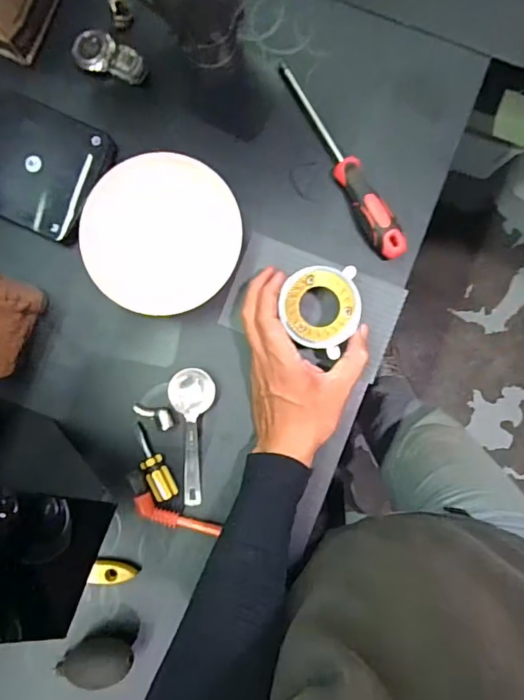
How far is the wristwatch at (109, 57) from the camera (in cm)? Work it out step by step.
Opposite edges: (71, 49), (148, 72)
Physical size across the line of sight ~ 7.9 cm
Apparent size = sqrt((148 - 71)**2 + (72 - 49)**2) = 80 px
Focal length ~ 490 px
Distance from the camera = focal length * physical size / apparent size = 490 * 7.9 / 80 = 48.4 cm
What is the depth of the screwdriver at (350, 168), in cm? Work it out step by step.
Opposite edges: (279, 67), (399, 257)
Physical size across the line of sight ~ 21.9 cm
Apparent size = sqrt((399 - 279)**2 + (257 - 67)**2) = 225 px
Distance from the camera = focal length * physical size / apparent size = 490 * 21.9 / 225 = 47.7 cm
